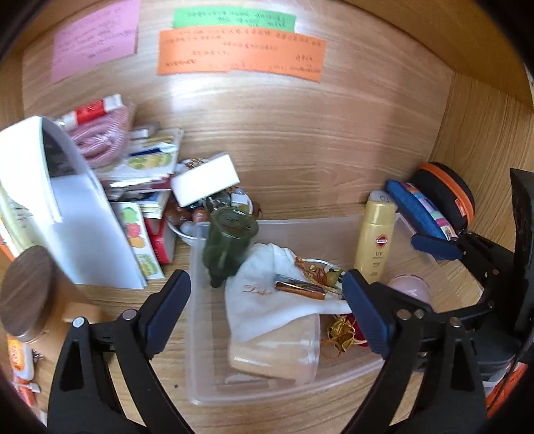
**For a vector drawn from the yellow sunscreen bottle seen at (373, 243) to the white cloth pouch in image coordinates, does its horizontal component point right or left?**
Left

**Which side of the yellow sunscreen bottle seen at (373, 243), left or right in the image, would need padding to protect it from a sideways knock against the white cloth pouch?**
Left

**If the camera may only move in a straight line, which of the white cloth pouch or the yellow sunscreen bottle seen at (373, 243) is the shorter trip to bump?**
The white cloth pouch

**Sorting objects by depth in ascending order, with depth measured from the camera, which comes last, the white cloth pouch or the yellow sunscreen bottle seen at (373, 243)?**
The yellow sunscreen bottle

